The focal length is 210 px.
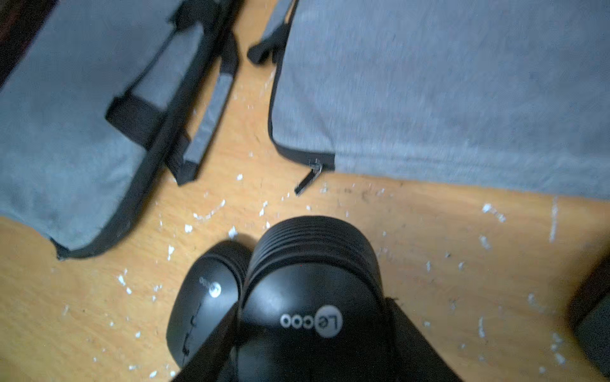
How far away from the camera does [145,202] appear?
23.4cm

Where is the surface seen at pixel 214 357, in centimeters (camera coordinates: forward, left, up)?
(6.6, 2.7, -4.8)

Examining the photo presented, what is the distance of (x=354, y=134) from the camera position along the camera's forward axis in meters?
0.17

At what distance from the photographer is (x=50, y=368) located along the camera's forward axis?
0.21 m

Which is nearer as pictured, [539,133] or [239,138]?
[539,133]

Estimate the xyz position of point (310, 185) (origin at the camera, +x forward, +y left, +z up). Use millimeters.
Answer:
(201, -6, 5)

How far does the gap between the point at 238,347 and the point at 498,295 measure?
0.18 m

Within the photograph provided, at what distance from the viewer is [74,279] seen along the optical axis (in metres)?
0.23

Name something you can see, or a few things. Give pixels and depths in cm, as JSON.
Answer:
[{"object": "scuffed wooden table", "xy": [446, 251], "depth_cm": 16.4}, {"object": "black oval Lecoo mouse", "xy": [310, 280], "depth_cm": 6.9}]

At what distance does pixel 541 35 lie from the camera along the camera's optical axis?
0.493 feet

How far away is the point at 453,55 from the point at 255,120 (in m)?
0.18

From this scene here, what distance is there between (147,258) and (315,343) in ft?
0.72

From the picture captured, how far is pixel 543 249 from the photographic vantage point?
0.499 feet

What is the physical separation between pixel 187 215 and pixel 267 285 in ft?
0.60

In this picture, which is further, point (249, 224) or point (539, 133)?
point (249, 224)

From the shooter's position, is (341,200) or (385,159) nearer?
(385,159)

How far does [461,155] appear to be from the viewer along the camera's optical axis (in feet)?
0.49

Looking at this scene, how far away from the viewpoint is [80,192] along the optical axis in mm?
214
